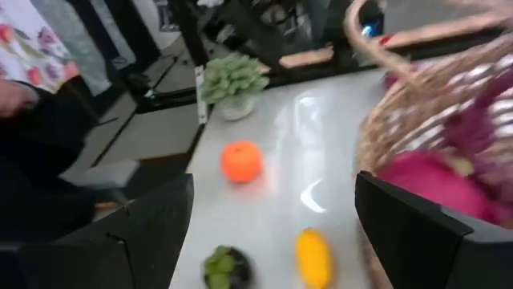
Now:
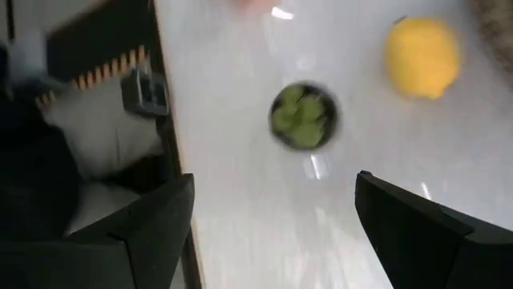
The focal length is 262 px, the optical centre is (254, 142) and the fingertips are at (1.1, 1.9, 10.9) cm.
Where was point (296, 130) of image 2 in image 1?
[212, 276]
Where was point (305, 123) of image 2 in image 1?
[219, 272]
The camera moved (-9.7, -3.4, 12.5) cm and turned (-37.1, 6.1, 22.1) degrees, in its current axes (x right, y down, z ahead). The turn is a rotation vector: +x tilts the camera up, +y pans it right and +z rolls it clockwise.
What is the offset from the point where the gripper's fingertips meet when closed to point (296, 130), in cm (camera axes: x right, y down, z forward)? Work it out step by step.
Same point in image 1: (212, 276)
Lens distortion: small
With the camera's turn undone = (212, 276) rotated by (37.1, -6.1, -22.1) degrees = (206, 111)
Shift in x = 206 - 296 = -90 px
Pixels from centre = 206 - 254 = -48 px
Depth = (focal length * move right - pixels from centre * move ahead) / shift = (262 * (-9.7) - (-48) * 12.5) / (-90) = (-2541.4 - (-600)) / (-90) = -1941.4 / (-90) = 21.6 cm
Right of the camera = (x - centre x) * depth / focal length = (296 - 254) * 21.6 / 262 = 3.5 cm
Down from the camera = (y - centre y) * depth / focal length = (130 - 142) * 21.6 / 262 = -1.0 cm
Offset = (right, down, depth) - fingertips = (3.5, -1.0, 21.6) - (1.1, 1.9, 10.9) = (2.4, -2.9, 10.7) cm
Is that point where the fingertips would close? no
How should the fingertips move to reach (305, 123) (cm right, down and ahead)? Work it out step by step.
Same point in image 1: (219, 272)
Lens distortion: small
With the camera's turn undone = (219, 272) rotated by (37.1, -6.1, -22.1) degrees = (211, 105)
Shift in x = 211 - 305 = -94 px
Pixels from centre = 211 - 254 = -43 px
Depth = (focal length * move right - pixels from centre * move ahead) / shift = (262 * (-9.7) - (-43) * 12.5) / (-94) = (-2541.4 - (-537.5)) / (-94) = -2003.9 / (-94) = 21.3 cm
Right of the camera = (x - centre x) * depth / focal length = (305 - 254) * 21.3 / 262 = 4.1 cm
Down from the camera = (y - centre y) * depth / focal length = (123 - 142) * 21.3 / 262 = -1.5 cm
Offset = (right, down, depth) - fingertips = (4.1, -1.5, 21.3) - (1.1, 1.9, 10.9) = (3.0, -3.4, 10.4) cm
Is that point where the fingertips would close? no
